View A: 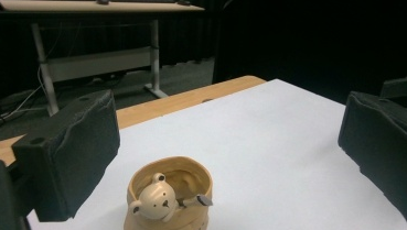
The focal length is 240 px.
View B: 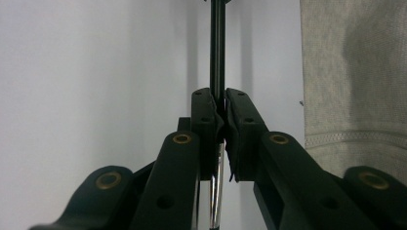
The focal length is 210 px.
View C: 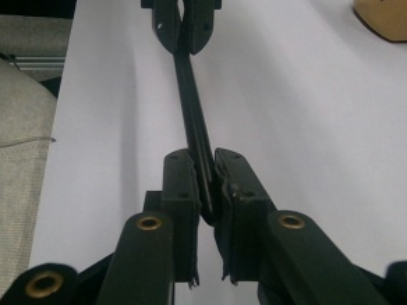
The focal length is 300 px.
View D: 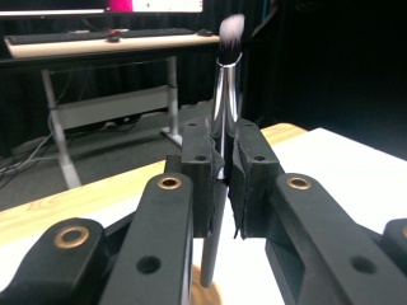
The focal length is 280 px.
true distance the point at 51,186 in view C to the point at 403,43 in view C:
29.7 cm
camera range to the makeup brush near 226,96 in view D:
9.9 cm
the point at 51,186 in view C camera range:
13.6 cm
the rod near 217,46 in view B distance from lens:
9.5 cm
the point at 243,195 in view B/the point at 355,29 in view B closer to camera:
the point at 243,195 in view B
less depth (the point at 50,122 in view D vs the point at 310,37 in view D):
the point at 310,37 in view D
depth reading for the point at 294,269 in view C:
5.7 cm
